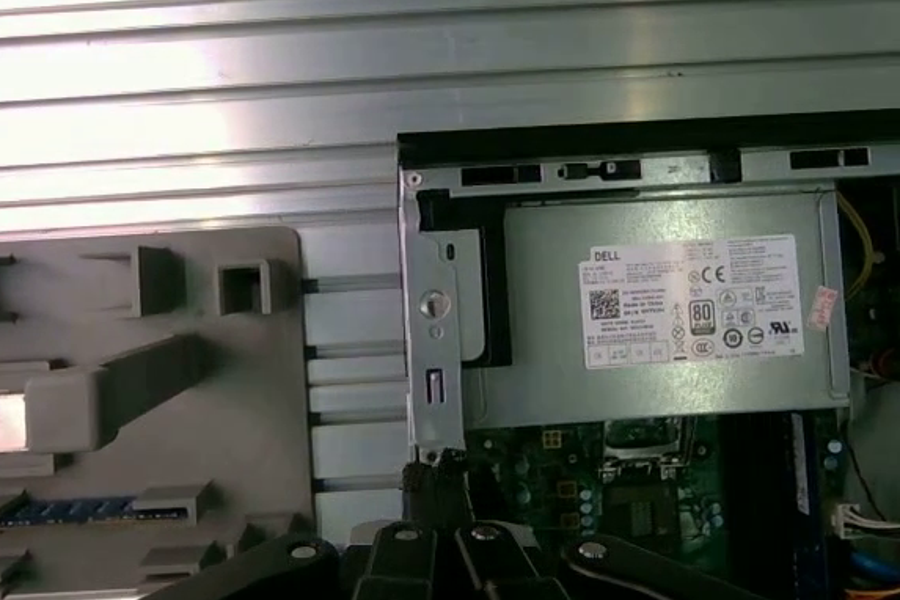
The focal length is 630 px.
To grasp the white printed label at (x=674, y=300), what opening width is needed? Best guess: 0.041 m.
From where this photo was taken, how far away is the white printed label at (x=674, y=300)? 0.217 m from the camera.
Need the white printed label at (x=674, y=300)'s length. It measures roughly 0.077 m.
